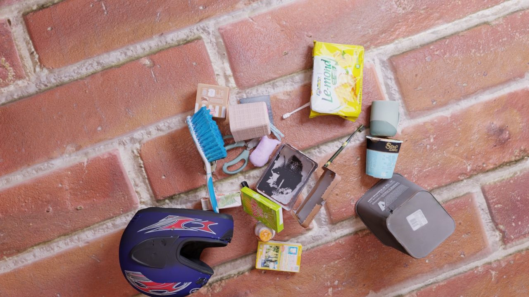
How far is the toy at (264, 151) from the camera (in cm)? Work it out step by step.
Edge pixels: (275, 139), (255, 166)
Physical span ~ 10.6 cm
Span in the image = sqrt((275 - 255)**2 + (166 - 139)**2) = 34 px
Focal length ~ 380 px
Depth = focal length * physical span / span in the image = 380 * 10.6 / 34 = 118.5 cm
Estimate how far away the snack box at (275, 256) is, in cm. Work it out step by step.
Edge pixels: (256, 254), (300, 258)
Physical span ~ 14.1 cm
Span in the image = sqrt((300 - 256)**2 + (258 - 254)**2) = 44 px
Depth = focal length * physical span / span in the image = 380 * 14.1 / 44 = 121.8 cm
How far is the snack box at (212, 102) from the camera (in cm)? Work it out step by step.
Edge pixels: (196, 98), (228, 103)
Physical span ~ 9.9 cm
Span in the image = sqrt((228 - 196)**2 + (103 - 98)**2) = 32 px
Depth = focal length * physical span / span in the image = 380 * 9.9 / 32 = 117.6 cm
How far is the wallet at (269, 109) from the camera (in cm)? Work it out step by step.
Edge pixels: (240, 103), (271, 103)
Physical span ~ 9.7 cm
Span in the image = 271 - 240 = 31 px
Depth = focal length * physical span / span in the image = 380 * 9.7 / 31 = 118.9 cm
